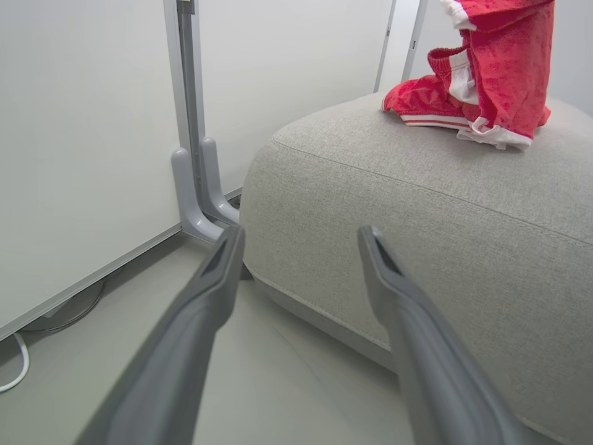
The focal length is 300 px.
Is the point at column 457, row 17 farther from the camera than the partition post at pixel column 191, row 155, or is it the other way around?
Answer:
the partition post at pixel column 191, row 155
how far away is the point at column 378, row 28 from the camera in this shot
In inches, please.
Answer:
roughly 47 inches
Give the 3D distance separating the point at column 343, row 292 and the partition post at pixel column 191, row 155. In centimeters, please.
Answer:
roughly 43 centimeters
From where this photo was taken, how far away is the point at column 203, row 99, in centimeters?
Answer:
roughly 60 centimeters
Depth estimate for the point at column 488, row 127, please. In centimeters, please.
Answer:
roughly 34 centimeters
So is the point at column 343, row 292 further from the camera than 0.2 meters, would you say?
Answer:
yep
